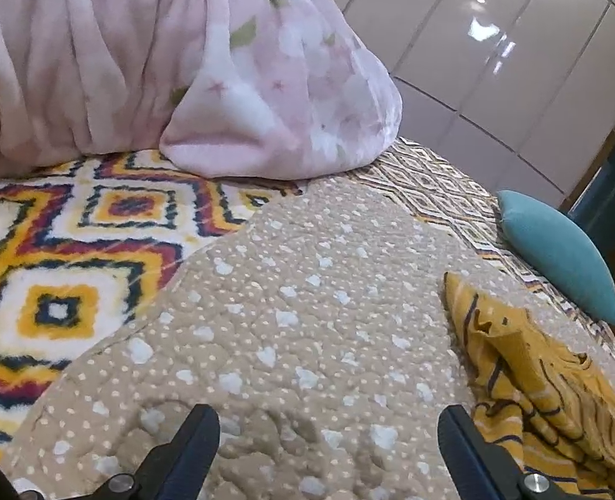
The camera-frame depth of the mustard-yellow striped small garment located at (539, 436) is 22.3 centimetres.
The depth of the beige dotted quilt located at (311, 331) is 23.4 centimetres.
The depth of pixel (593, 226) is 255.9 centimetres.
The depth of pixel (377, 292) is 31.6 centimetres.
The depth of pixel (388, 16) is 174.8 centimetres.
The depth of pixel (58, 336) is 15.5 centimetres.
